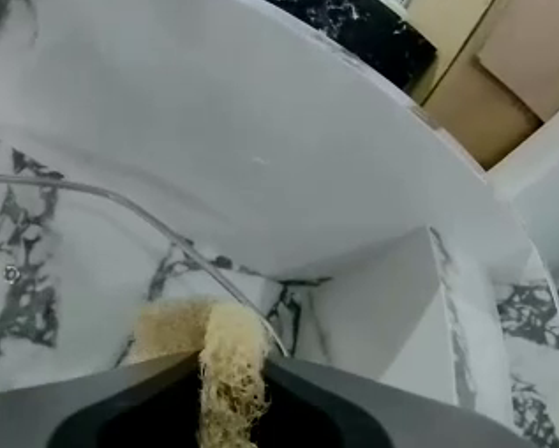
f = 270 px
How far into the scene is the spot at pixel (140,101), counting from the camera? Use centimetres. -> It's about 11.9 cm away.
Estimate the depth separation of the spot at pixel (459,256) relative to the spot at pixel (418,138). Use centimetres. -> The spot at pixel (459,256) sits 4.4 cm further back.
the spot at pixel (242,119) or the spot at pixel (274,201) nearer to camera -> The spot at pixel (242,119), by the look of it.
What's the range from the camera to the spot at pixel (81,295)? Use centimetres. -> Depth: 14.0 cm.
